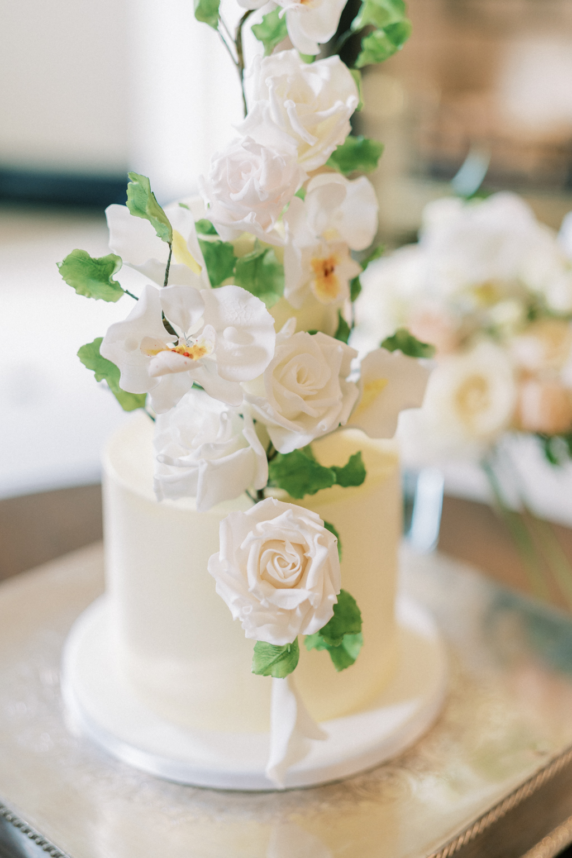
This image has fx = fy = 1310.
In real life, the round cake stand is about 24.4 cm long.
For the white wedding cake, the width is 18.6 cm.
